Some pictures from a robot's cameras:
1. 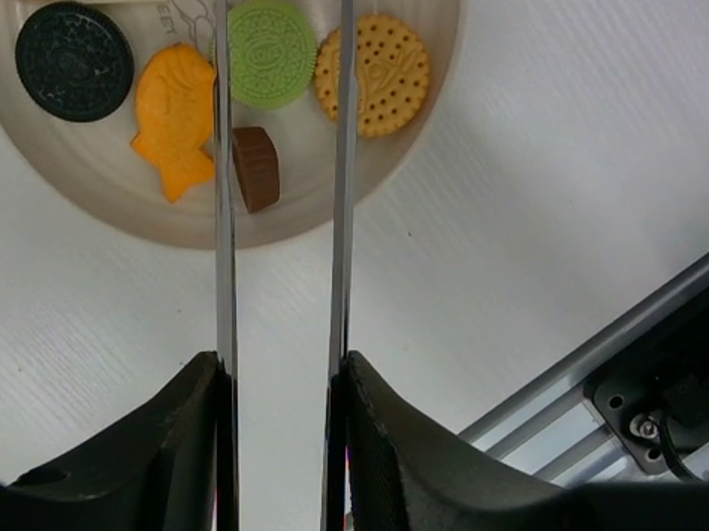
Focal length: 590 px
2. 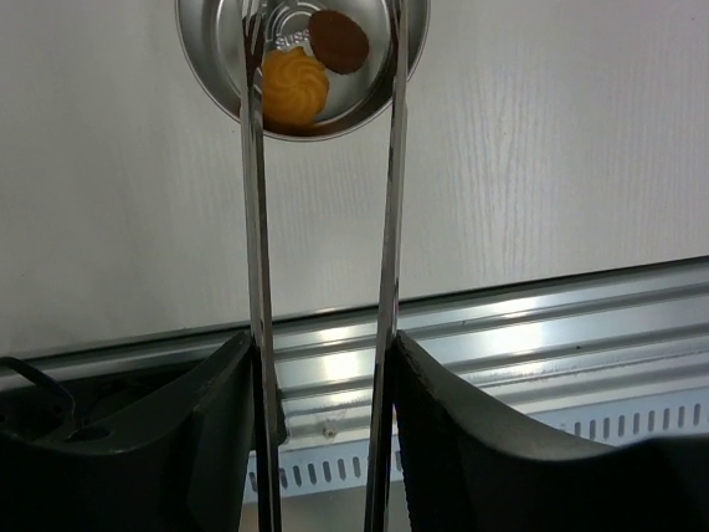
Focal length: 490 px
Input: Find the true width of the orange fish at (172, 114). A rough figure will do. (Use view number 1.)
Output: Approx. 3cm.
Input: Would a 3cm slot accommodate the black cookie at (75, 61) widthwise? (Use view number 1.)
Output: No.
